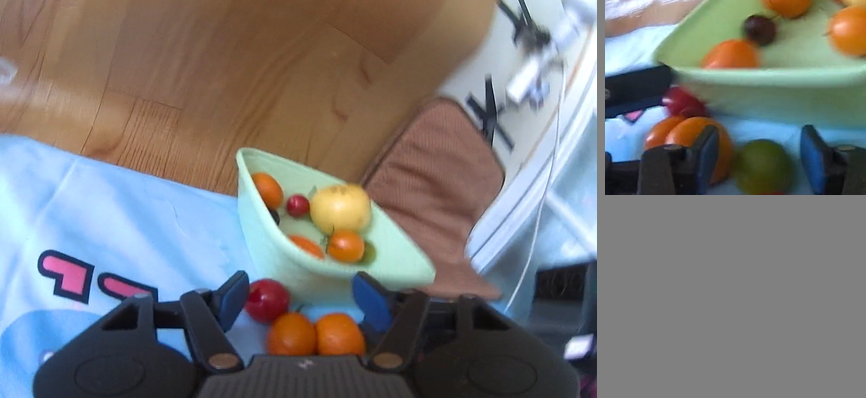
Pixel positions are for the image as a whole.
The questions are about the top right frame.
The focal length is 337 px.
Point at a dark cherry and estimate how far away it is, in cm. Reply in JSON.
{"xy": [760, 27], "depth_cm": 25.2}
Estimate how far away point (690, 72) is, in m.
0.164
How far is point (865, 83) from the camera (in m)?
0.116
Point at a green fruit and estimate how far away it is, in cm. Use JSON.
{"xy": [763, 167], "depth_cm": 14.2}
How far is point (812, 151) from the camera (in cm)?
11.0
